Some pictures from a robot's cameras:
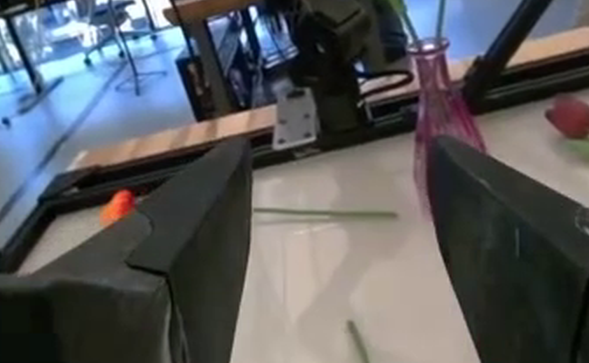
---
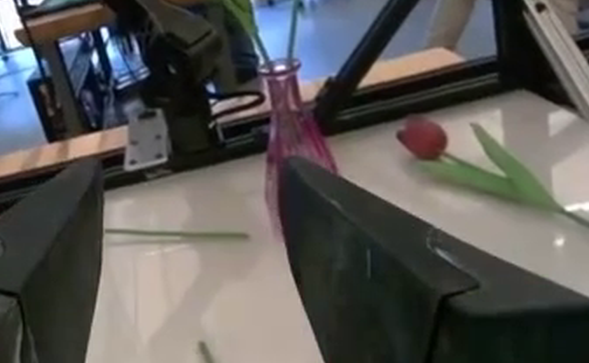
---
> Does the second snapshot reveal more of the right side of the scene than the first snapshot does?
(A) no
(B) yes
B
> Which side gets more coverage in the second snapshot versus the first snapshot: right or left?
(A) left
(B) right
B
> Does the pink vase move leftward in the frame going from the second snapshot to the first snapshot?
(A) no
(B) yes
A
